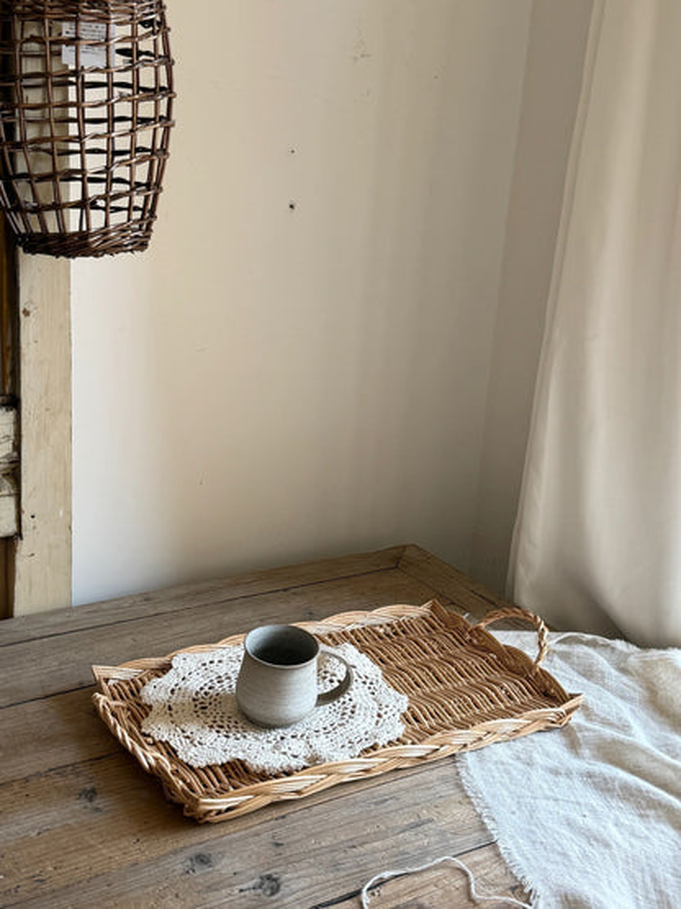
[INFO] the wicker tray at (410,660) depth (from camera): 161 centimetres
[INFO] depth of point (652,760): 147 centimetres
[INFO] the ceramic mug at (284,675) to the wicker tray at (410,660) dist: 24 centimetres
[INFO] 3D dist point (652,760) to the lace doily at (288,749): 36 centimetres
